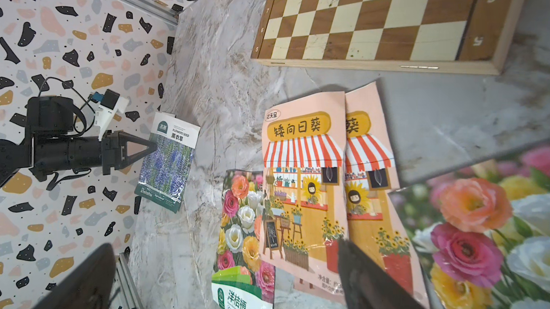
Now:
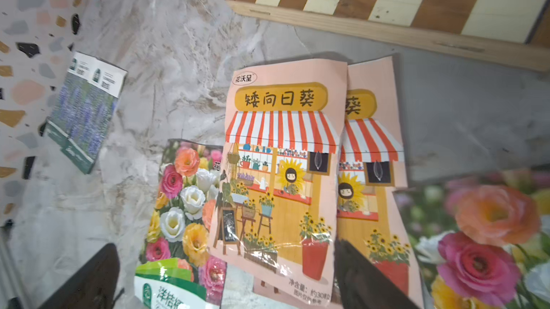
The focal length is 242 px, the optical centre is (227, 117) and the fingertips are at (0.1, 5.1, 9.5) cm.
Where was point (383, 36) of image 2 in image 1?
[365, 66]
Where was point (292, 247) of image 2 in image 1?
[318, 247]
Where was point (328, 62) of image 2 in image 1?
[328, 94]
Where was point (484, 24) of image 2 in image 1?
[425, 50]
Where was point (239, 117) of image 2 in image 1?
[271, 146]
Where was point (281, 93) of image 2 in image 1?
[298, 123]
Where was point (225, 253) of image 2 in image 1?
[272, 258]
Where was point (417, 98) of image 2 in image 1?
[400, 112]
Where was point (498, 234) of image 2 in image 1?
[478, 221]
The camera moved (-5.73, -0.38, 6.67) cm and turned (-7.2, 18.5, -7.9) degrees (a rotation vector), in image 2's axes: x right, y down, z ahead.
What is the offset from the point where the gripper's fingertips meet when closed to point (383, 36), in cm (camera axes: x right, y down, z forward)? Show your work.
Match in image 1: (365, 66)
Lens distortion: small
Corrected for the turn = (365, 66) rotated by (7.2, -18.5, 7.9) degrees = (284, 54)
Disparity in x = 284 − 383 = -99 px
Pixels from centre = 284 − 227 = 57 px
Depth = (focal length × move right − pixels from centre × move ahead) / disparity = (242 × (-5.73) − 57 × 6.67) / (-99) = (-1386.66 − 380.19) / (-99) = -1766.85 / (-99) = 17.8 cm
Right of the camera ≈ 11.5 cm
Down from the camera ≈ -5.6 cm
Offset = (right, down, depth) − fingertips = (11.5, -5.6, 17.8) − (0.1, 5.1, 9.5) = (11.4, -10.7, 8.3) cm
Between the fingers? no
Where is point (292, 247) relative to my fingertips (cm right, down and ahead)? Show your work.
Match in image 1: (318, 247)
Lens distortion: small
Corrected for the turn = (318, 247) rotated by (7.2, -18.5, 7.9) degrees = (219, 209)
Disparity in x = 219 − 292 = -73 px
Pixels from centre = 219 − 227 = -8 px
Depth = (focal length × move right − pixels from centre × move ahead) / disparity = (242 × (-5.73) − (-8) × 6.67) / (-73) = (-1386.66 − (-53.36)) / (-73) = -1333.3 / (-73) = 18.3 cm
Right of the camera ≈ 5.0 cm
Down from the camera ≈ 9.2 cm
Offset = (right, down, depth) − fingertips = (5.0, 9.2, 18.3) − (0.1, 5.1, 9.5) = (4.9, 4.1, 8.8) cm
Between the fingers? no
